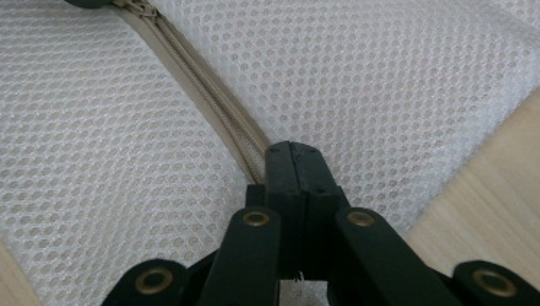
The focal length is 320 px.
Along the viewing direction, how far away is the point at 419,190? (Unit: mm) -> 115
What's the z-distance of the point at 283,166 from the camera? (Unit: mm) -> 85
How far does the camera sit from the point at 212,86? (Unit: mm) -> 123
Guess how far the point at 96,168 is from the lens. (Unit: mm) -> 111
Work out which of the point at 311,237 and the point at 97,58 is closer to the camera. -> point at 311,237
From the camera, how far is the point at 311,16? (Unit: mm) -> 130
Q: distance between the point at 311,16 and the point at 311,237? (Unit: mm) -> 94
